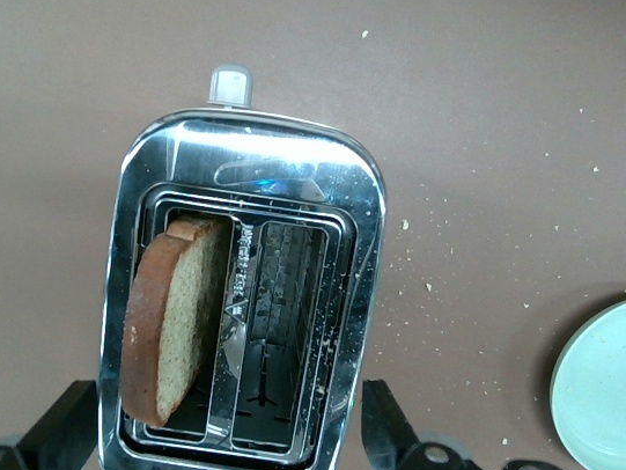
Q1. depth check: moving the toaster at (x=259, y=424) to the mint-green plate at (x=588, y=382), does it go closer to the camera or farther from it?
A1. farther

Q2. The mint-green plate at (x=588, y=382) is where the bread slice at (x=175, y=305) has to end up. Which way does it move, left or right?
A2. right

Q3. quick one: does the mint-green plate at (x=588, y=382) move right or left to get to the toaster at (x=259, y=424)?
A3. left

